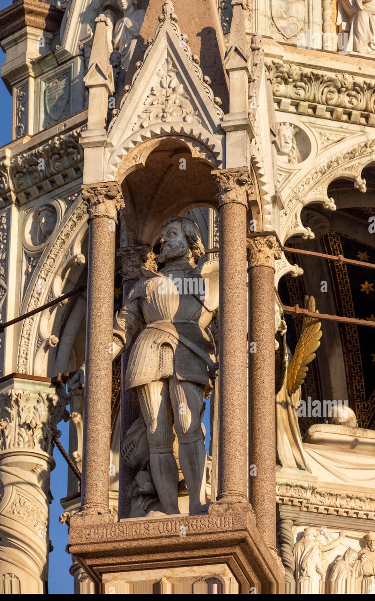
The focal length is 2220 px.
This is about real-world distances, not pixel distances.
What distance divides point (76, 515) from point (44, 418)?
19.1ft

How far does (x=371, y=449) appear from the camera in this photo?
88.9 feet

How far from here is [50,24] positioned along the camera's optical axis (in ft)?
89.9

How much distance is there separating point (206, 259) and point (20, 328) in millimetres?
3024

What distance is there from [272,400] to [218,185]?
7.10ft

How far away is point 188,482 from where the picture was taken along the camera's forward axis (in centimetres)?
2054

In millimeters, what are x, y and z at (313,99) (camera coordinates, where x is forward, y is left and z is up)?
(26184, -1486, 2370)

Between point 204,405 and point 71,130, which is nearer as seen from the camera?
point 204,405

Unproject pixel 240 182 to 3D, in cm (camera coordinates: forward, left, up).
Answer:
(2104, -50, 111)

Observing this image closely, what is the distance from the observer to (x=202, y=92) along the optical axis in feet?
70.6

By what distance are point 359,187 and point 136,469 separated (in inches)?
250

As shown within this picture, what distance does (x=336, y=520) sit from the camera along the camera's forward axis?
26.1 m

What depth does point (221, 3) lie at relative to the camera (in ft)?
85.0

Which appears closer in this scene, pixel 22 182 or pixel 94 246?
pixel 94 246

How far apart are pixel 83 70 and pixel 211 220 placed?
306 centimetres

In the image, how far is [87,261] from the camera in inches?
936

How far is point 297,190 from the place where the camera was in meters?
25.7

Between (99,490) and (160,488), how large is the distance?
866 mm

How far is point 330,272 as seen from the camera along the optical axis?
29911mm

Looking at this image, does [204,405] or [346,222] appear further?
[346,222]

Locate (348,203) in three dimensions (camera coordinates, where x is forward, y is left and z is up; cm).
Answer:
(2763, -200, 121)
